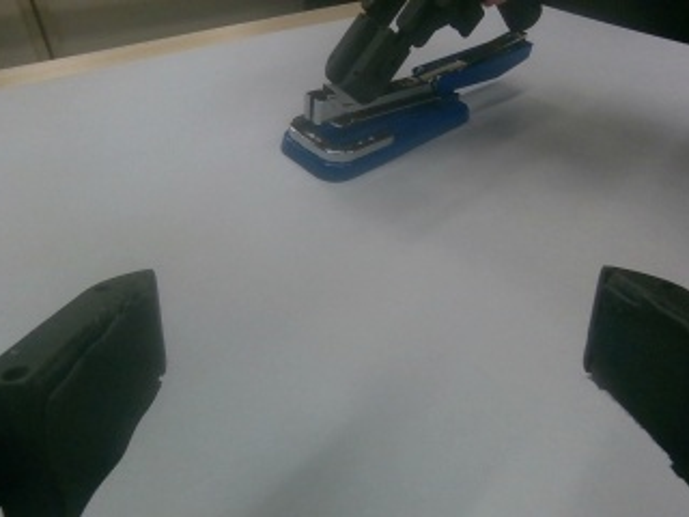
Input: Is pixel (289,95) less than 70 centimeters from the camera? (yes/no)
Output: Yes.
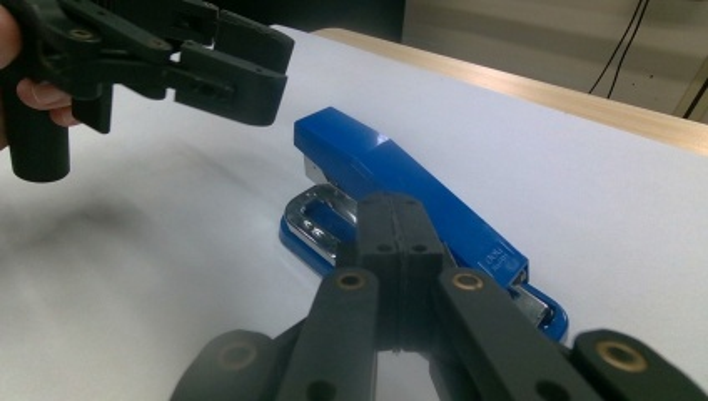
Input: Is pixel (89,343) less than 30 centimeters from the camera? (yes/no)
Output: Yes.
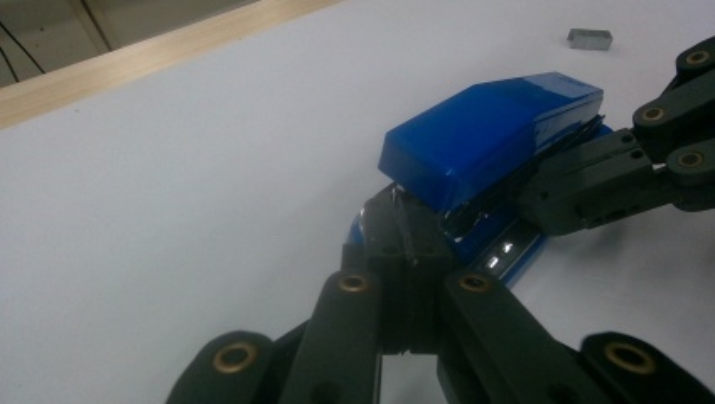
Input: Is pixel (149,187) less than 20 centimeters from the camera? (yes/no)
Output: Yes.
